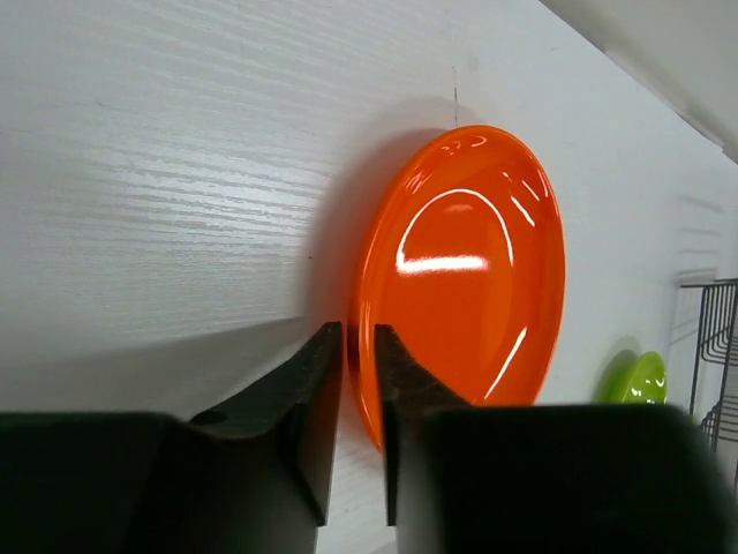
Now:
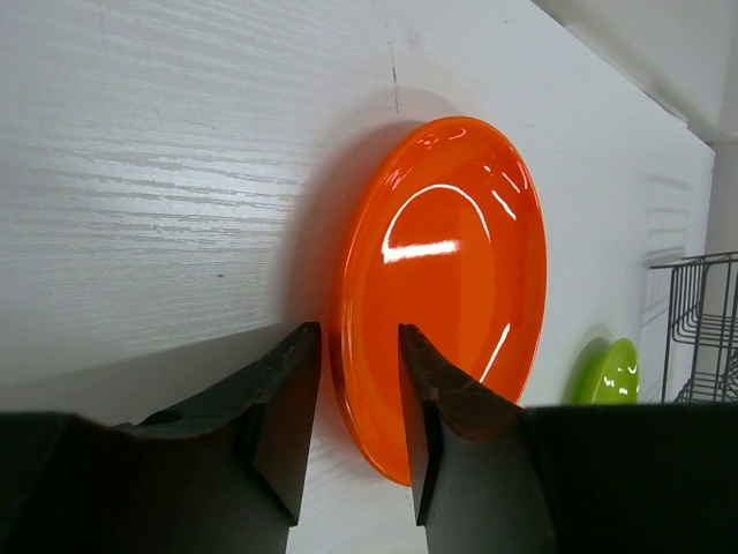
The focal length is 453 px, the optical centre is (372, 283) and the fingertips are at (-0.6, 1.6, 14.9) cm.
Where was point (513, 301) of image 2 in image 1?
[530, 306]
